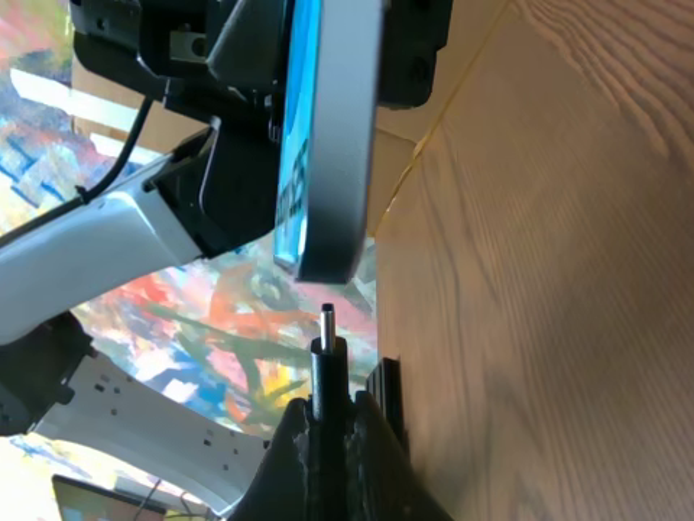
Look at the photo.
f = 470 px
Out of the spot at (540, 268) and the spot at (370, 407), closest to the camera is the spot at (370, 407).
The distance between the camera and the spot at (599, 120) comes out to 40.0 cm.
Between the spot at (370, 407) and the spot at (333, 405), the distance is 0.7 cm.
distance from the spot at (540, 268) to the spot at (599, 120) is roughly 13.1 cm
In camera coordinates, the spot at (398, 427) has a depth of 55.3 cm.
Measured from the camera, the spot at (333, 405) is 8.7 cm away.
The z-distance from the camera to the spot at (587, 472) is 30.0 cm.
